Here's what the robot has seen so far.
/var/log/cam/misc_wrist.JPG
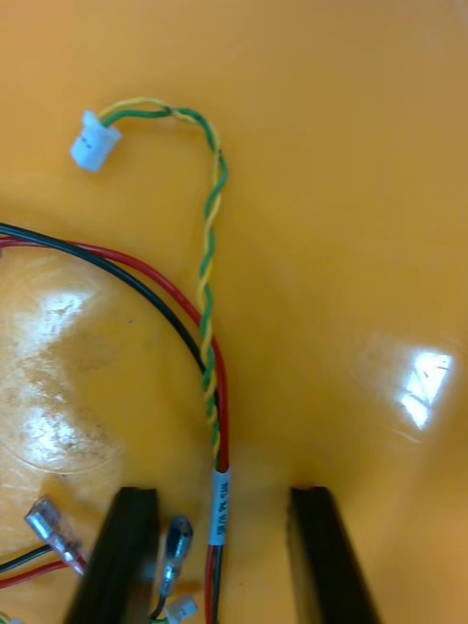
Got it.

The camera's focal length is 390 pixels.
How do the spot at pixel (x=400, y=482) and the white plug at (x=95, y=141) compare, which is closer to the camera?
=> The white plug at (x=95, y=141) is nearer.
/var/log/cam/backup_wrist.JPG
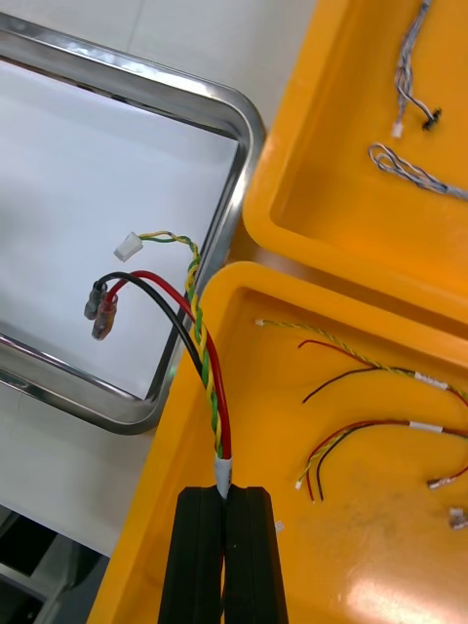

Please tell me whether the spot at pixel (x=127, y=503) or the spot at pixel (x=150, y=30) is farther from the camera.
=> The spot at pixel (x=127, y=503) is further.
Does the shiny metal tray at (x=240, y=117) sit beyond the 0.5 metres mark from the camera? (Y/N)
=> N.
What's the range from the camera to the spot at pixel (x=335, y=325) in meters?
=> Estimated at 0.28 metres.
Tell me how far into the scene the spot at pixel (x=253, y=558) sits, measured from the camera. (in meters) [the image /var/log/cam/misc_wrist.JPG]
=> 0.11 metres.
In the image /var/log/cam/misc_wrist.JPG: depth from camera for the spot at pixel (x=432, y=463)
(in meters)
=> Estimated at 0.10 metres.
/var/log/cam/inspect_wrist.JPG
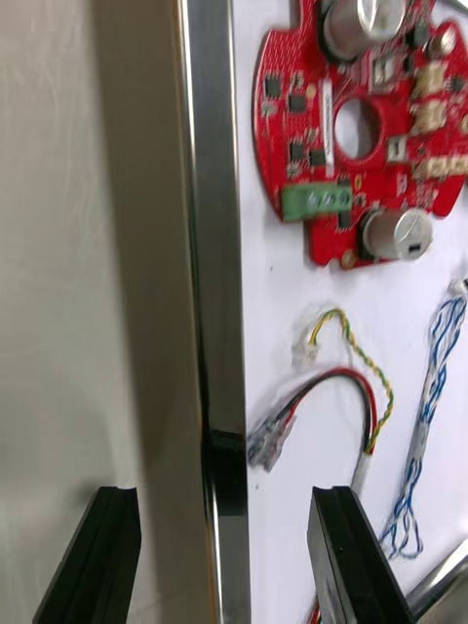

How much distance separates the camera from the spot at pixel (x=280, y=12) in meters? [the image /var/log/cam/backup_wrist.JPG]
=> It's 0.27 metres away.
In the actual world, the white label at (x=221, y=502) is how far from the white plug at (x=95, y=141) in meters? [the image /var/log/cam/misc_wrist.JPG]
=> About 0.08 metres, straight-line.
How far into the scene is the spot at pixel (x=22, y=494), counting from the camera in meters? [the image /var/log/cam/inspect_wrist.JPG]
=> Roughly 0.10 metres from the viewpoint.
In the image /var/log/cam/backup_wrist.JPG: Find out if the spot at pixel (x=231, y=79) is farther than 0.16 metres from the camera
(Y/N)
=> Y.
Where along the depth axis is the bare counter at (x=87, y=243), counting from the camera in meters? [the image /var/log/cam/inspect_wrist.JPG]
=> Approximately 0.09 metres.
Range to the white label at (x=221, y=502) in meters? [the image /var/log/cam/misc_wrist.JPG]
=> Roughly 0.10 metres.
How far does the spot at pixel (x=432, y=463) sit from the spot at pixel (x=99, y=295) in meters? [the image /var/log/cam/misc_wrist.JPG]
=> About 0.09 metres.
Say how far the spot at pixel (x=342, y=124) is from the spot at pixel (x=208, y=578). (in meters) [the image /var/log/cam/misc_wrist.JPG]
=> I get 0.12 metres.
